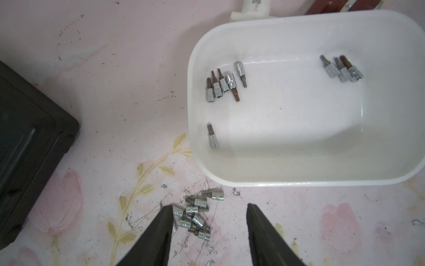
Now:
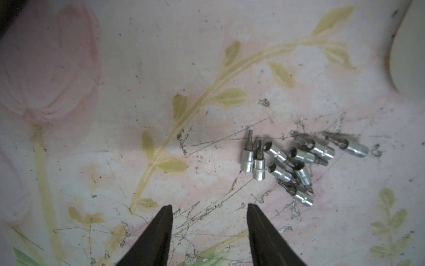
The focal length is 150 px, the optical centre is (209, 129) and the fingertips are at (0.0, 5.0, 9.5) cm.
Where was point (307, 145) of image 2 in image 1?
[191, 202]
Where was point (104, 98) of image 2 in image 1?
[86, 210]
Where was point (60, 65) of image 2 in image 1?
[64, 200]
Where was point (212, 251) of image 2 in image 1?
out of view
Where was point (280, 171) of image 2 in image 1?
[182, 222]
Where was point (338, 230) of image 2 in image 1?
[245, 253]
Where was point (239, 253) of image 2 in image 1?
out of view
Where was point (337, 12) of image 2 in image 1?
[179, 136]
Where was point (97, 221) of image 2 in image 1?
out of view
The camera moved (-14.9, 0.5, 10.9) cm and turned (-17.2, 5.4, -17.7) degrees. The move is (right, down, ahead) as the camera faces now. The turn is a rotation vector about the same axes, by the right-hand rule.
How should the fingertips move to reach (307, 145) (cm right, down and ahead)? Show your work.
In image 1: (191, 202)
Lens distortion: small
With the camera's turn undone = (191, 202) rotated by (17.2, -5.4, 17.7) degrees = (165, 143)
Disparity in x = 165 − 307 = -142 px
Pixels from centre = 165 − 209 = -44 px
Depth = (focal length × move right − pixels from centre × move ahead) / disparity = (150 × (-14.9) − (-44) × 10.9) / (-142) = (-2235 − (-479.6)) / (-142) = -1755.4 / (-142) = 12.4 cm
Right of the camera = (x − centre x) × depth / focal length = (307 − 209) × 12.4 / 150 = 8.1 cm
Down from the camera = (y − centre y) × depth / focal length = (145 − 129) × 12.4 / 150 = 1.3 cm
Offset = (right, down, depth) − fingertips = (8.1, 1.3, 12.4) − (0.0, 5.0, 9.5) = (8.1, -3.7, 2.9) cm
Would closing now pinch that exact spot? no
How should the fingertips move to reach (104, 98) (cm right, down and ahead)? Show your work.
In image 1: (86, 210)
Lens distortion: small
With the camera's turn undone = (86, 210) rotated by (17.2, -5.4, 17.7) degrees = (58, 122)
Disparity in x = 58 − 104 = -46 px
Pixels from centre = 58 − 209 = -151 px
Depth = (focal length × move right − pixels from centre × move ahead) / disparity = (150 × (-14.9) − (-151) × 10.9) / (-46) = (-2235 − (-1645.9)) / (-46) = -589.1 / (-46) = 12.8 cm
Right of the camera ≈ -9.0 cm
Down from the camera ≈ -2.5 cm
Offset = (right, down, depth) − fingertips = (-9.0, -2.5, 12.8) − (0.0, 5.0, 9.5) = (-9.0, -7.5, 3.3) cm
Would closing now pinch that exact spot? no
